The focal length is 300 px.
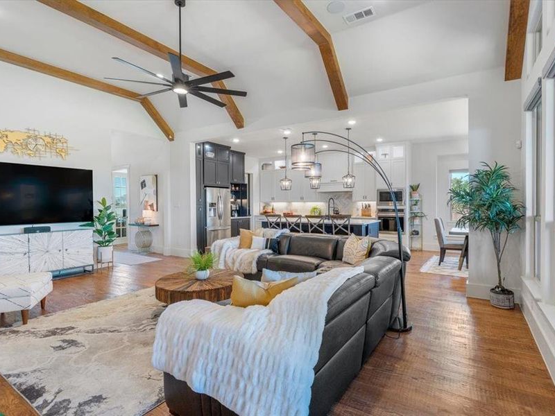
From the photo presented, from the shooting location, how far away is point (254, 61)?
16.3 feet

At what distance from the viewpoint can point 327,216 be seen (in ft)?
20.8

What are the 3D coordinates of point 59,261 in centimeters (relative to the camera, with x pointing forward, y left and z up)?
(521, 373, -91)

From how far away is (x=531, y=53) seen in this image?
3.17 m

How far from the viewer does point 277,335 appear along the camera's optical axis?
1377mm

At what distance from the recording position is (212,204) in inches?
306

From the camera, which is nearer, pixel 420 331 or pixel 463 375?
pixel 463 375

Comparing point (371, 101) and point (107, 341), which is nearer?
point (107, 341)

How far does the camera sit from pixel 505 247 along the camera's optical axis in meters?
3.80

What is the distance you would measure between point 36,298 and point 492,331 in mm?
4788

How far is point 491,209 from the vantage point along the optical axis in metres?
3.46

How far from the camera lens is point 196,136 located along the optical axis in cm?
717

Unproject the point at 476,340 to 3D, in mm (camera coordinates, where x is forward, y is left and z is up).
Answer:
(2714, -1871, -1249)

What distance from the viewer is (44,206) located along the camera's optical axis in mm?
5273

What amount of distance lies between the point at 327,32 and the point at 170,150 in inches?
201

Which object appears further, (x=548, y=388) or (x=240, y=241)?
(x=240, y=241)

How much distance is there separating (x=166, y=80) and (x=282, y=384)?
3544 mm

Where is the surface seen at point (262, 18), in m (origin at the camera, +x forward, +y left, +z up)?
(3.90, 0.19, 2.49)

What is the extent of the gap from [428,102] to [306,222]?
12.2ft

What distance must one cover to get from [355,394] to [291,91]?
4735mm

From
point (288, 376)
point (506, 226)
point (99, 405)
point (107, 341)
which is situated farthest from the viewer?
point (506, 226)

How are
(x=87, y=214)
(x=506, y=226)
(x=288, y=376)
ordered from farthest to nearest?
(x=87, y=214)
(x=506, y=226)
(x=288, y=376)

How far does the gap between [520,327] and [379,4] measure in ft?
12.9
